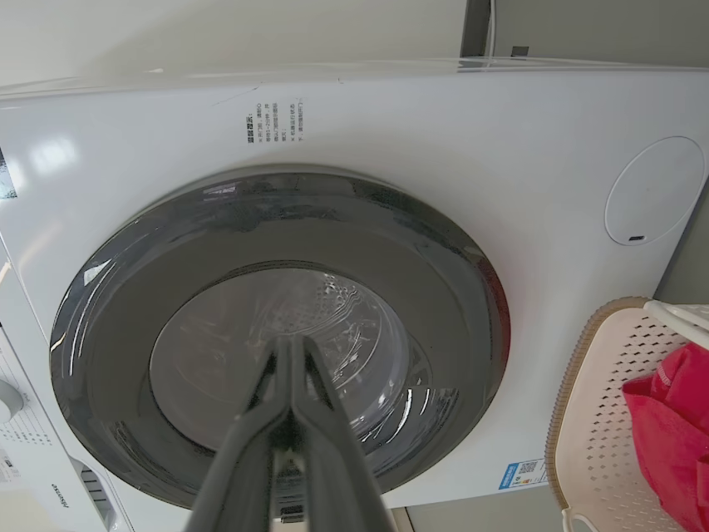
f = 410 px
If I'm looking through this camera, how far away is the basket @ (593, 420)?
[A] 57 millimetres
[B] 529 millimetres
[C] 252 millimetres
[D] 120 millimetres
[B] 529 millimetres
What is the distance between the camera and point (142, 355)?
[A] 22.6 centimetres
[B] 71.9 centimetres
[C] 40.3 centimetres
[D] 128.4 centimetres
[C] 40.3 centimetres
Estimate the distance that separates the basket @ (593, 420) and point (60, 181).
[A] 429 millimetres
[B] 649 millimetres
[B] 649 millimetres
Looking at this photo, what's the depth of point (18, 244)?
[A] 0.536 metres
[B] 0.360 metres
[B] 0.360 metres
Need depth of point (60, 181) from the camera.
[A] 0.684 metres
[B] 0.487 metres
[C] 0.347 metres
[C] 0.347 metres
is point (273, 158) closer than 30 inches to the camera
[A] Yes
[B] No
[A] Yes
